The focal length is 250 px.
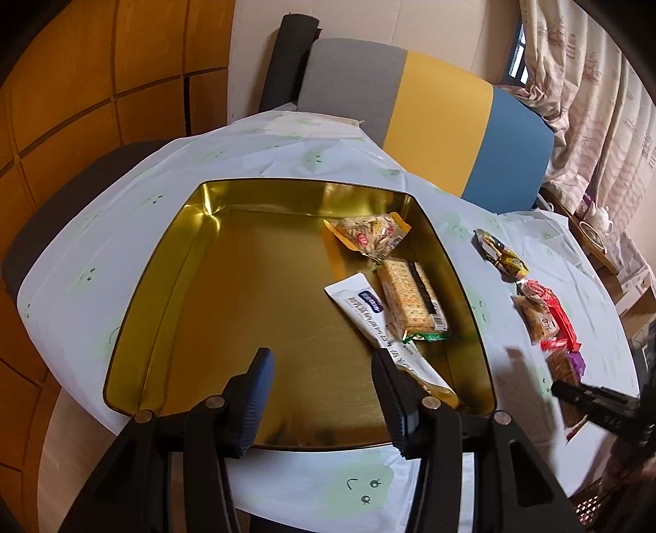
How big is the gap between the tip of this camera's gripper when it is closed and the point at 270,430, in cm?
8.6

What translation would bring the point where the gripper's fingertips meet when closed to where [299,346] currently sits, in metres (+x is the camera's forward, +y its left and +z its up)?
(0.080, 0.018, -0.016)

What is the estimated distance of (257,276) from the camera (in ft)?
0.824

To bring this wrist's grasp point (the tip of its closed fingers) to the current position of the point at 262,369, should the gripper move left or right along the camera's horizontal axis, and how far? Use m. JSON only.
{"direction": "left", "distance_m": 0.023}

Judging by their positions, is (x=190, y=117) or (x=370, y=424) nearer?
(x=370, y=424)

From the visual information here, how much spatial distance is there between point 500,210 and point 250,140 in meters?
1.015

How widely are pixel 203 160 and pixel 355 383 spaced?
0.469m

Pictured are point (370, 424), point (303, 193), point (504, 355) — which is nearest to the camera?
point (370, 424)

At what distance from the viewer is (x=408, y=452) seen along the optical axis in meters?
0.065

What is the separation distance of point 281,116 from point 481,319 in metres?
0.799

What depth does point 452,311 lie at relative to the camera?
21.3 centimetres

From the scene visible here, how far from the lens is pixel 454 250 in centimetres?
33.0

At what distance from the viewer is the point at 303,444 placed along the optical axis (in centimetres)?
15.9

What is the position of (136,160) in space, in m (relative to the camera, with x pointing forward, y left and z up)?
(0.420, 0.433, 0.296)

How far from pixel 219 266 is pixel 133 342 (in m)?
0.127

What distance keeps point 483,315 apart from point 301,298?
0.218 m

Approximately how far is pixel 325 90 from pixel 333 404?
1037mm

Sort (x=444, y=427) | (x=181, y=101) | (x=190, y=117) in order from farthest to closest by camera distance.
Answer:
(x=190, y=117), (x=181, y=101), (x=444, y=427)

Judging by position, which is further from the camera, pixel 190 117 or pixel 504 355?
pixel 190 117

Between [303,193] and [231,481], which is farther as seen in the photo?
[303,193]

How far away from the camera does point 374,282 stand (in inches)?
10.29

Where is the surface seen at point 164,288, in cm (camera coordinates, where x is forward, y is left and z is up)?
(21.0, 15.1, -0.2)

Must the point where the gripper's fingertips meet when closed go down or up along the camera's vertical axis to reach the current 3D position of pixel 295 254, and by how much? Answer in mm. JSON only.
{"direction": "up", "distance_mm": 70}

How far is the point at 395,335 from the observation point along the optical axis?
21.3 centimetres

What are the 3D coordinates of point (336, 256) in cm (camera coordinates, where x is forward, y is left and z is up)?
(28.1, -1.7, 3.3)

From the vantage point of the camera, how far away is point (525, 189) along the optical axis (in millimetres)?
777

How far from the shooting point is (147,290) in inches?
7.04
